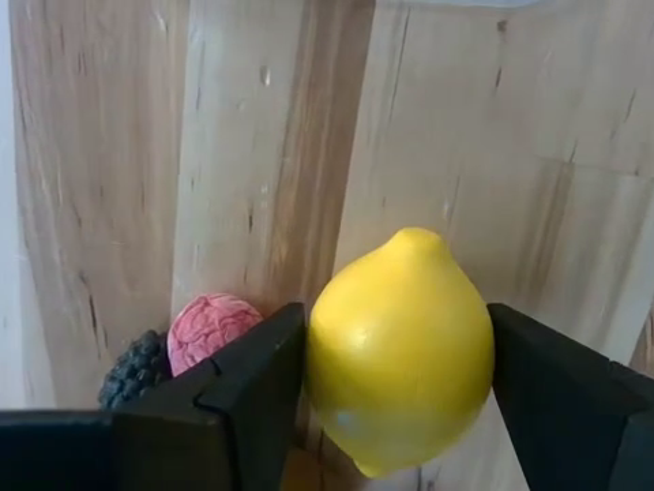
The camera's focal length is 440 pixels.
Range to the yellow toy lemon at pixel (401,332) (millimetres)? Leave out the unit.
87
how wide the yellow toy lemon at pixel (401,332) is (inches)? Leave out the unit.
1.7
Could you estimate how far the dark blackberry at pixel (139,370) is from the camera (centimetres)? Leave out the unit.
11.7
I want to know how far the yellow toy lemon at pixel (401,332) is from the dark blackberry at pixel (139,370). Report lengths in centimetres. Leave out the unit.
7.5
